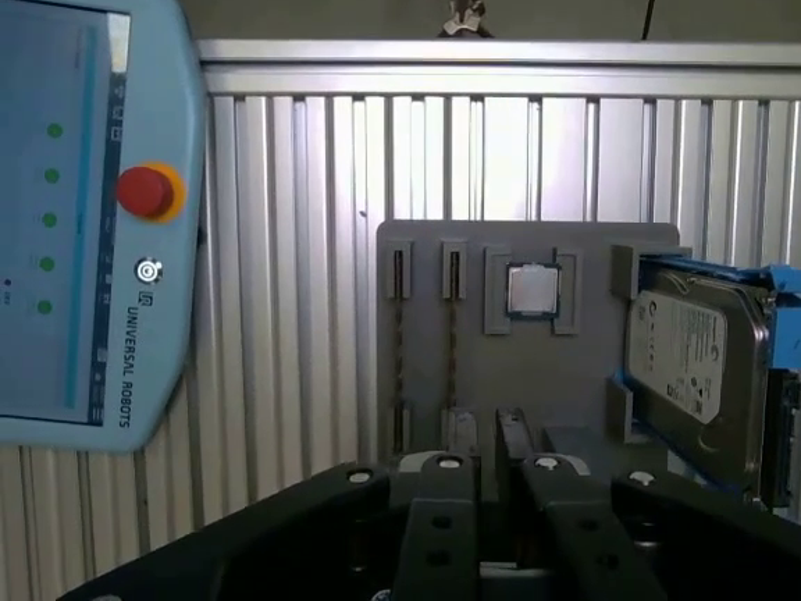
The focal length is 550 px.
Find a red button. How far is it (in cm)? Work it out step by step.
Position in the image: (143, 187)
Edge pixels: (145, 167), (145, 217)
Apparent size = 217 − 167 = 50 px
Actual size ≈ 2.9 cm
Depth = focal length × actual size / apparent size = 550 × 2.9 / 50 = 31.9 cm
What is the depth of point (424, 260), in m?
0.368
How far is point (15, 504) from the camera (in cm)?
38.9
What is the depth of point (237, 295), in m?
0.376
